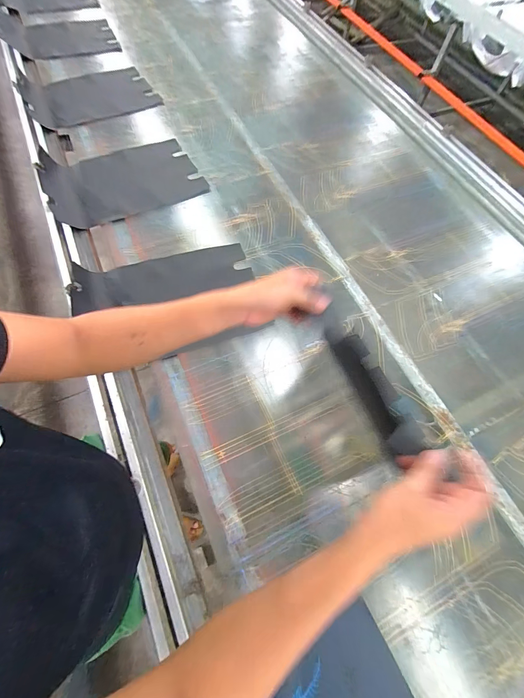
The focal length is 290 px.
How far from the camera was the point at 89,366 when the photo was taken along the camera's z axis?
388 millimetres

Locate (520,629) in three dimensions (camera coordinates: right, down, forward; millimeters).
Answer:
(473, 515, 508)

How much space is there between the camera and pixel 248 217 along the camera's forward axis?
0.929 m

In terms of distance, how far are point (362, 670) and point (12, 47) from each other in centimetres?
204.7

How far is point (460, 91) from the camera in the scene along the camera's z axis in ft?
6.554

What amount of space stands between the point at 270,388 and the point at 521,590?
0.625 metres

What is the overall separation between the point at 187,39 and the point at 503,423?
1.905 meters

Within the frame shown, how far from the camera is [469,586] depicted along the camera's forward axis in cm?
53.8

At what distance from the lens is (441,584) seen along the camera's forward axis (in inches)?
20.89

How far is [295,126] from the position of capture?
111.4cm

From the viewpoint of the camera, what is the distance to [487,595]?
1.747ft

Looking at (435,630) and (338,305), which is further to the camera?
(338,305)

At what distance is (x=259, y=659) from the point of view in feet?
0.818

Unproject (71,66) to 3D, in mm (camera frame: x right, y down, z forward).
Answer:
(-729, -1075, 1173)

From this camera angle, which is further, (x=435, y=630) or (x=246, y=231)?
(x=246, y=231)

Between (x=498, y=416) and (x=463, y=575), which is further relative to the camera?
(x=498, y=416)

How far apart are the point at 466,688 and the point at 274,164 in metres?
1.406

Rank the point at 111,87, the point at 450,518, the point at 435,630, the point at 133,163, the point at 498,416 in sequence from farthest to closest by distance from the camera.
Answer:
1. the point at 111,87
2. the point at 133,163
3. the point at 498,416
4. the point at 435,630
5. the point at 450,518

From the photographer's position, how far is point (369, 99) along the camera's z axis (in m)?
1.306

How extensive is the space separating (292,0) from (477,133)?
4.681 feet

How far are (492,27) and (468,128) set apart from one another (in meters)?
0.512

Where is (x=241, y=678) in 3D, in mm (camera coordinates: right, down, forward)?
(-18, 286, 240)

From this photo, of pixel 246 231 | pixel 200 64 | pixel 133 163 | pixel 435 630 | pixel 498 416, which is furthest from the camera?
pixel 200 64
